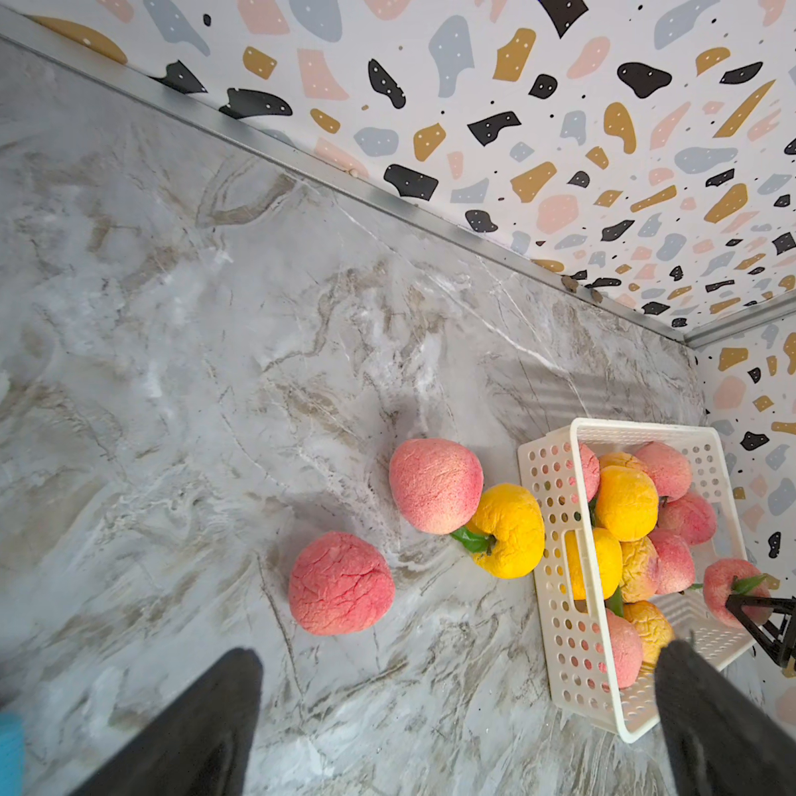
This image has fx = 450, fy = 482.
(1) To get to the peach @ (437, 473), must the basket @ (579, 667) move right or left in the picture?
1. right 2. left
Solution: 2
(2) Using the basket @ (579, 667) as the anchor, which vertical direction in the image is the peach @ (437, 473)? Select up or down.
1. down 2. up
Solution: 2
